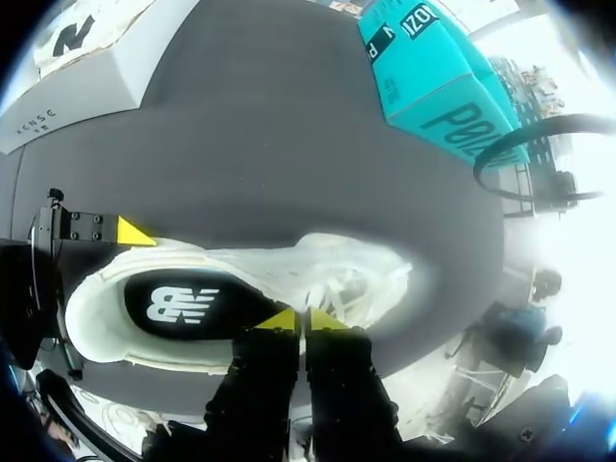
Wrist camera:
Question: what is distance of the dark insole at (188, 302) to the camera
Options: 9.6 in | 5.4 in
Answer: 5.4 in

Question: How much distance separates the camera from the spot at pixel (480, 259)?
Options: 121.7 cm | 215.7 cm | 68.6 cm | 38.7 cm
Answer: 38.7 cm

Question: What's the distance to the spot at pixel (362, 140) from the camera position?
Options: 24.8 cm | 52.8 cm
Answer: 24.8 cm

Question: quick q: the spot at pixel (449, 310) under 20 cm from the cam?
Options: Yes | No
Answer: No

